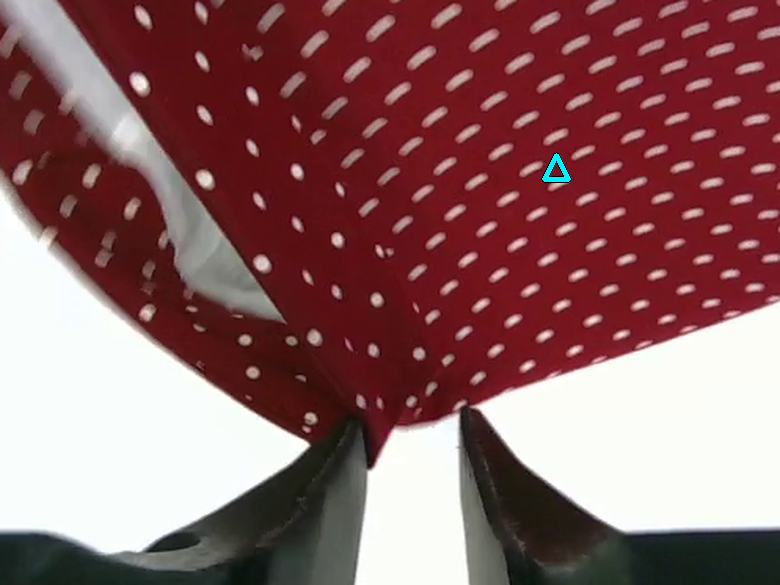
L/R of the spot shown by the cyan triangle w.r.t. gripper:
right
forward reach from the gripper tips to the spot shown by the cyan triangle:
0.070 meters
